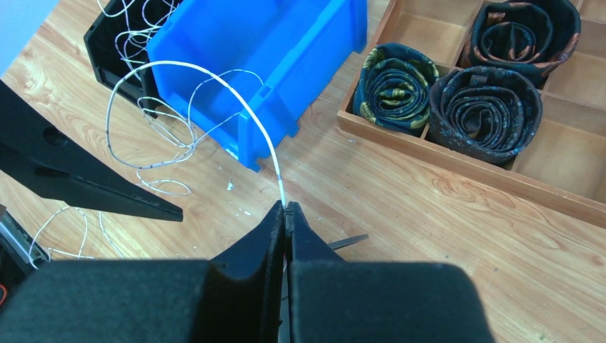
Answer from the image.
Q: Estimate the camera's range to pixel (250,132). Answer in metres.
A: 0.289 m.
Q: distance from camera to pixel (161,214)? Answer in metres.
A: 0.178 m.
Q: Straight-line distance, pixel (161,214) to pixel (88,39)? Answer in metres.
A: 0.346 m.
